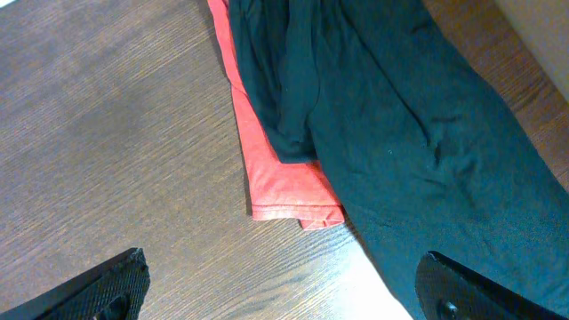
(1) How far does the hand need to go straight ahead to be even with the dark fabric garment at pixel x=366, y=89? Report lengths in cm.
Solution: 22.1 centimetres.
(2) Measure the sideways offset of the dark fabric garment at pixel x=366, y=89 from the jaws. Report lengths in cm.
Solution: Something like 8.4 centimetres to the right.
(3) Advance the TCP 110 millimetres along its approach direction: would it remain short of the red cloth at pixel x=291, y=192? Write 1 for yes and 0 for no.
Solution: 1
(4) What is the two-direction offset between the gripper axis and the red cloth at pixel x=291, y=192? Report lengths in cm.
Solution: It's 0.8 centimetres to the right and 8.5 centimetres down.
